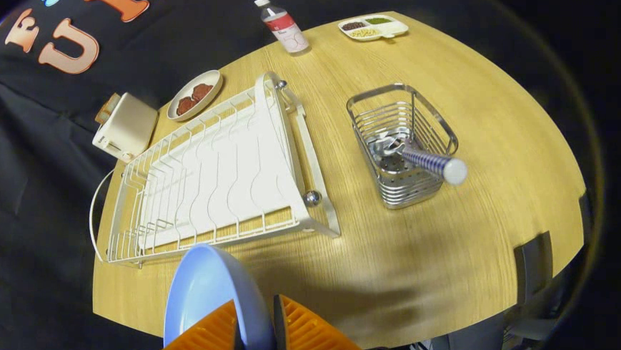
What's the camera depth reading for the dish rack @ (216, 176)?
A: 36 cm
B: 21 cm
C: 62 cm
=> A
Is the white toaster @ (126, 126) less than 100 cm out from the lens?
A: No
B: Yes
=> B
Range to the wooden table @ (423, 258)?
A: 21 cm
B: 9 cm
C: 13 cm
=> A
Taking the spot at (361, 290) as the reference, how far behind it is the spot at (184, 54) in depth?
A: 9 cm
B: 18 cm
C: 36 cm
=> C
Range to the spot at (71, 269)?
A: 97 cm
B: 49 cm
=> B
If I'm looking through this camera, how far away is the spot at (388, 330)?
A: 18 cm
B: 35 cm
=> A
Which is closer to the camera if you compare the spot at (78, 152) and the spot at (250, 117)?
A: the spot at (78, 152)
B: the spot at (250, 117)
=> B
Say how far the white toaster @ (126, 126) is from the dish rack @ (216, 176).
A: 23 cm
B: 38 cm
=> B
